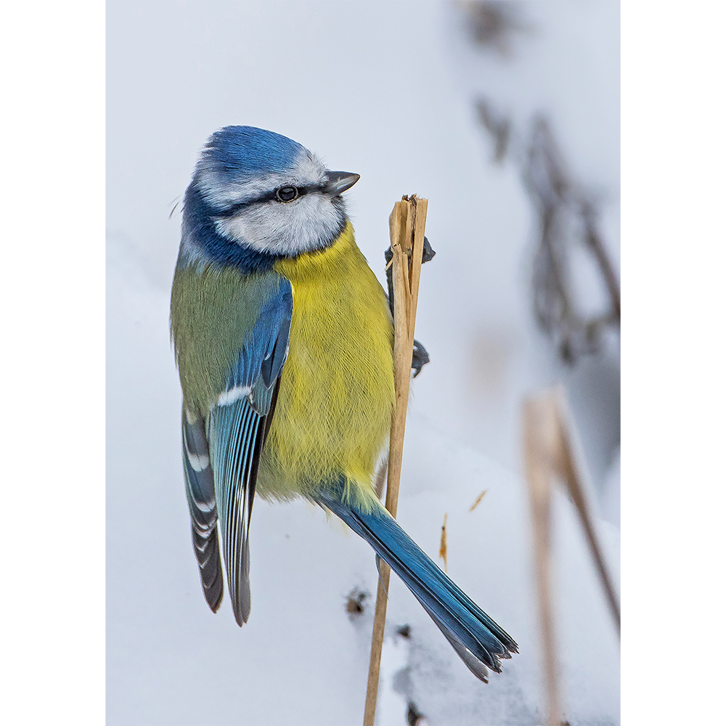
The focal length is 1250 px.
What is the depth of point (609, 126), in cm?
24.3
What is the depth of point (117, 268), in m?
0.241
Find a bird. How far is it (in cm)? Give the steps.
Pixel: (287, 374)
Edges: (218, 130), (475, 674)
Size in the image = sqrt((475 - 218)^2 + (674 - 130)^2) = 602 px
True size: about 11.0 cm
Depth = focal length * true size / size in the image = 1250 * 11.0 / 602 = 22.8 cm
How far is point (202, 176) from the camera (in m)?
0.233
